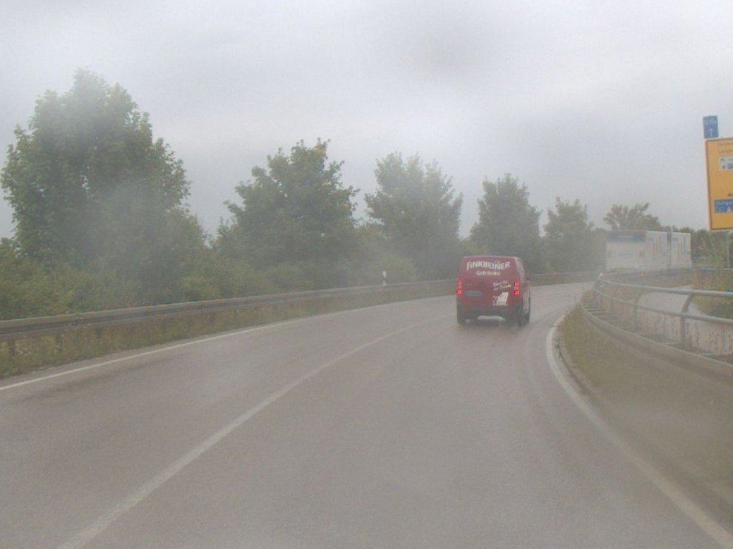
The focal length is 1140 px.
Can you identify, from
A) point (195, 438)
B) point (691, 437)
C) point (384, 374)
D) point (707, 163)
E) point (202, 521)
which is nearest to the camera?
point (202, 521)

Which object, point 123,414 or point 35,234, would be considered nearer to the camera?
point 123,414

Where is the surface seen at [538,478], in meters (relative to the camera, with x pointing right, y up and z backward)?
(1.27, -1.44, -8.43)

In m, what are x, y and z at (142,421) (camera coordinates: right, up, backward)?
(-2.24, -1.40, -11.40)

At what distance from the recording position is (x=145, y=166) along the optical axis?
1265 inches

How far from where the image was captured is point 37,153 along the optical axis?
31.0 meters

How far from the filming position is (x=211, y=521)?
6982mm

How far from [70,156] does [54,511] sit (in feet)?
82.6

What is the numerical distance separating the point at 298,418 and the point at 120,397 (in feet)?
9.84

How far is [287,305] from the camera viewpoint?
37.6m

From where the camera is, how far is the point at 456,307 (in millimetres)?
31529

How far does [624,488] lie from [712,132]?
42857 mm

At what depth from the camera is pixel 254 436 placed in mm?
10537

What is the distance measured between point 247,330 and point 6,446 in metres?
18.2

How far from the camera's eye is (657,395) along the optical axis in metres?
12.2

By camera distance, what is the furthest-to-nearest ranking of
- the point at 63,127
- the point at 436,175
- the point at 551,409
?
the point at 436,175, the point at 63,127, the point at 551,409

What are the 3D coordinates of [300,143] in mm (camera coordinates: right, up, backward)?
(-2975, 5686, -51895)

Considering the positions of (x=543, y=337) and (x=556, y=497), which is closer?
(x=556, y=497)

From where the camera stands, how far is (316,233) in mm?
48623

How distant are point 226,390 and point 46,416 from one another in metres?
2.76

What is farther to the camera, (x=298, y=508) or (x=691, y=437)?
(x=691, y=437)

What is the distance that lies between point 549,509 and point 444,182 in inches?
2413

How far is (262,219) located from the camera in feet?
166
